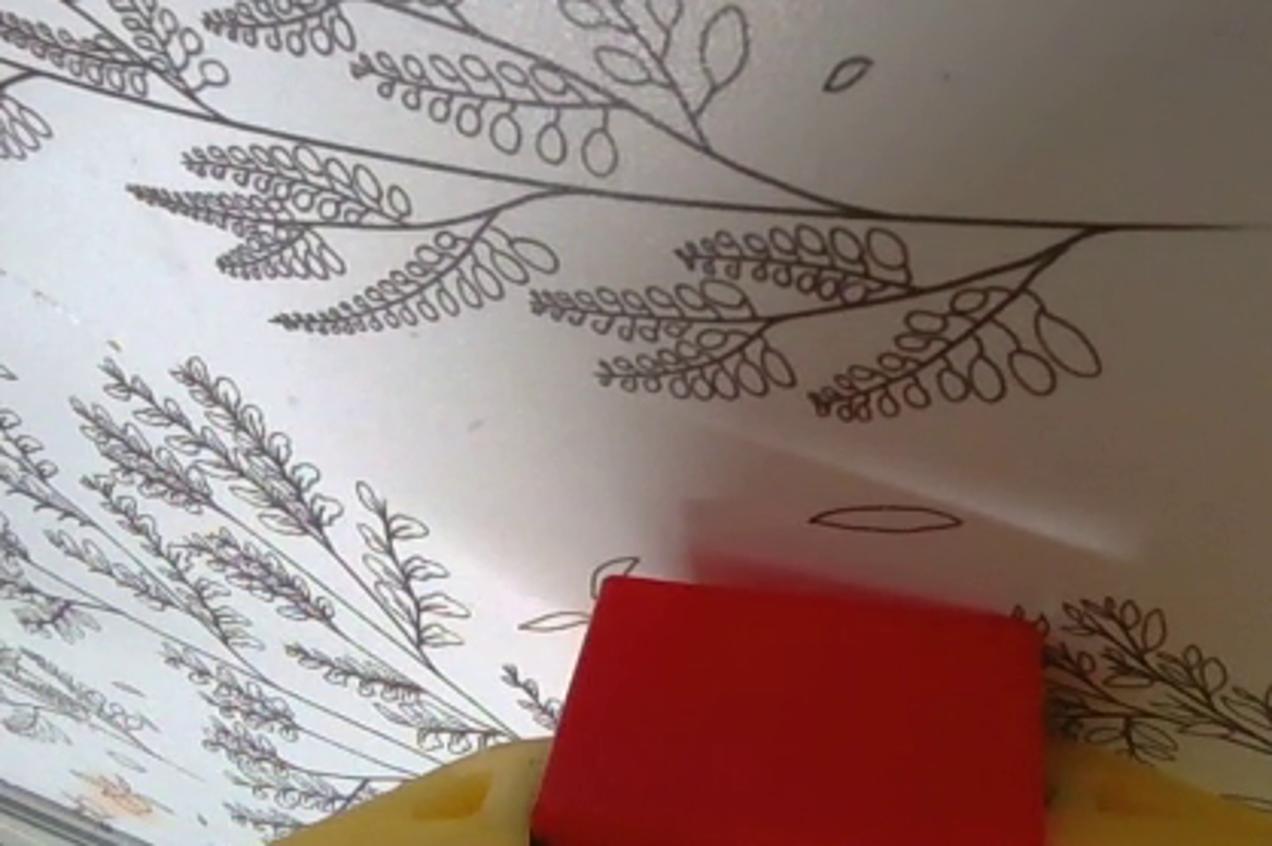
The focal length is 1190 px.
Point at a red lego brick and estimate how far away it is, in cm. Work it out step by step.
Position in the image: (792, 811)
Opposite edges: (534, 830), (1042, 830)
Apparent size = 1042 - 534 = 508 px
Actual size ~ 3.2 cm
Depth = focal length * actual size / apparent size = 1190 * 3.2 / 508 = 7.5 cm
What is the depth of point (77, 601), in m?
0.14
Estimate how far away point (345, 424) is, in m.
0.10
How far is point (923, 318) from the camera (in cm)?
7.0
